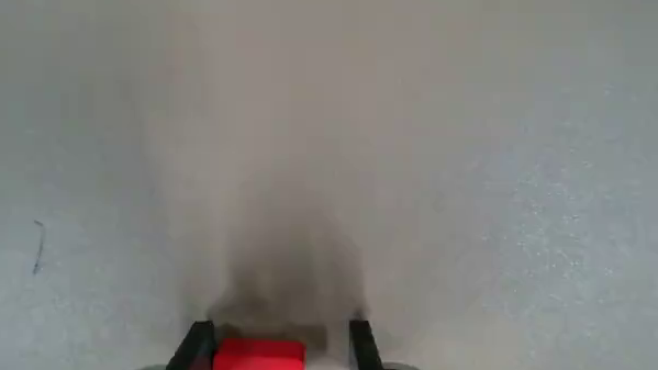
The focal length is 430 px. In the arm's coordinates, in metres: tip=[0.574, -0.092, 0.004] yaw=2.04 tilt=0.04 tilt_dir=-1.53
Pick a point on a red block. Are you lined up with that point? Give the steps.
Red block: pixel (244, 361)
Going straight down, the gripper lands at: (284, 339)
Error right in the image ≈ -0.013 m
Error up in the image ≈ -0.004 m
Image right, in the arm's axes = (cos(yaw), sin(yaw)) = (cos(2.04), sin(2.04)) = (-0.452, 0.892)
Image up, in the arm's axes = (-sin(yaw), cos(yaw)) = (-0.892, -0.452)
Move = error right × image right + error up × image up = -0.013 × (-0.452, 0.892) + (-0.004) × (-0.892, -0.452) = (0.009, -0.010) m
New position = tip + move = (0.574, -0.092) + (0.009, -0.010) = (0.583, -0.102) m
Length of the move = √(0.009² + (-0.010)²) = 0.013 m
Lined up (within 0.02 m)? 0.013 < 0.02, so yes
